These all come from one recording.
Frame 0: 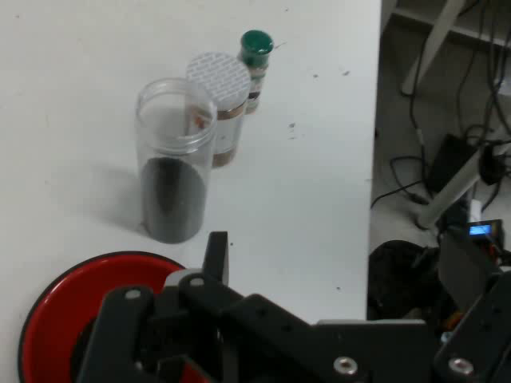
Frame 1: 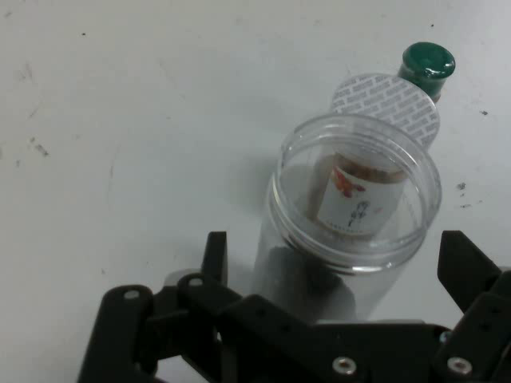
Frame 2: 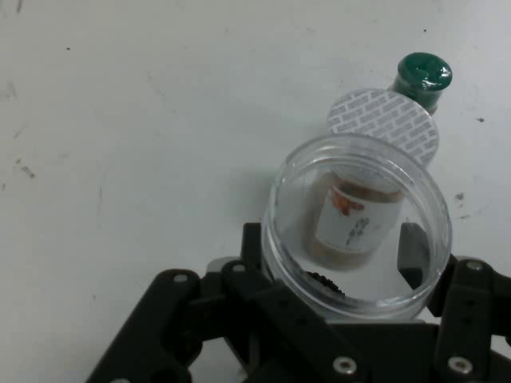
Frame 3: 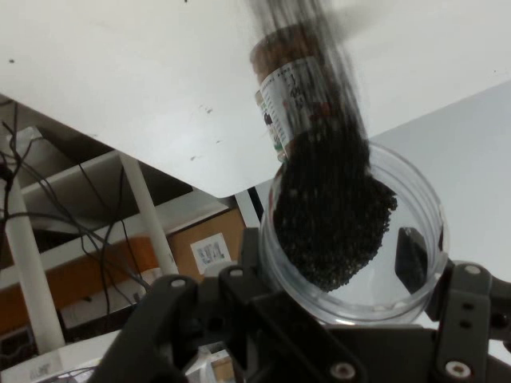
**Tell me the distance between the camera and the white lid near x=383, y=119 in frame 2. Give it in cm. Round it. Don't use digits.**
Twenty-seven centimetres

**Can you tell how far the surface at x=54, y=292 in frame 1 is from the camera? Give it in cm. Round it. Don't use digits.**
Thirty-two centimetres

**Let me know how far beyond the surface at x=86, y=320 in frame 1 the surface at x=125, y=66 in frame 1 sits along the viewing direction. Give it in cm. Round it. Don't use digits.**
Fourteen centimetres

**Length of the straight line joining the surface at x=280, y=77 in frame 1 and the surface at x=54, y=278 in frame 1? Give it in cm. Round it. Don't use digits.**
Twenty-seven centimetres

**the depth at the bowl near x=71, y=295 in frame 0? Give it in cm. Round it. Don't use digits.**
Forty-one centimetres

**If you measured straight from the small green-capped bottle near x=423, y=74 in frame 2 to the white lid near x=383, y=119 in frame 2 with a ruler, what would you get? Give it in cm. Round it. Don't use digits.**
Seven centimetres

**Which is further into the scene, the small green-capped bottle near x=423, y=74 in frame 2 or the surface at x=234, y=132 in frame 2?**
The surface at x=234, y=132 in frame 2

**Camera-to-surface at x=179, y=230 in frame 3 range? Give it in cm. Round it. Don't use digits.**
One hundred forty centimetres

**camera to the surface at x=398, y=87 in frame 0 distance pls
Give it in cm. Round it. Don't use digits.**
One hundred forty-four centimetres

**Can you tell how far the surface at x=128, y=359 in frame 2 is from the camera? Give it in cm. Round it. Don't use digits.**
Ten centimetres

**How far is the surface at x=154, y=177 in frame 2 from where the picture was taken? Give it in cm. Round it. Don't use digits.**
Thirty-eight centimetres

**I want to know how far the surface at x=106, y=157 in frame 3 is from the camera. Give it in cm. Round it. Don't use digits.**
One hundred thirty-one centimetres

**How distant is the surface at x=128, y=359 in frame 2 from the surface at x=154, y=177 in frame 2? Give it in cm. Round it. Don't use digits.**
Twenty-nine centimetres

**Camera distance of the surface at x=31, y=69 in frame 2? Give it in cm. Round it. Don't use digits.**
Forty-five centimetres

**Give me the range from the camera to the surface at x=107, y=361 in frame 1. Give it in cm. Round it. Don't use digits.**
Ten centimetres

